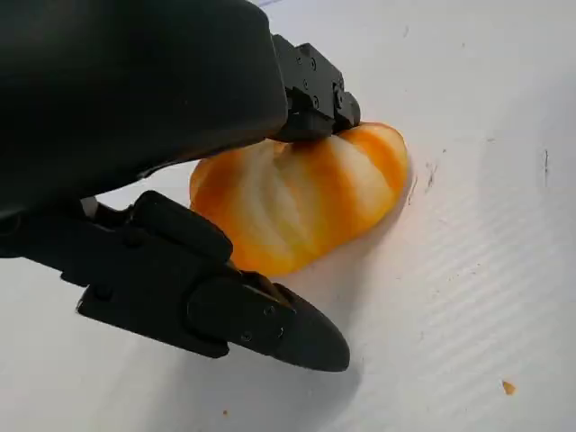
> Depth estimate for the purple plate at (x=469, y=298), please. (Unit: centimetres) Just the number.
Not in frame.
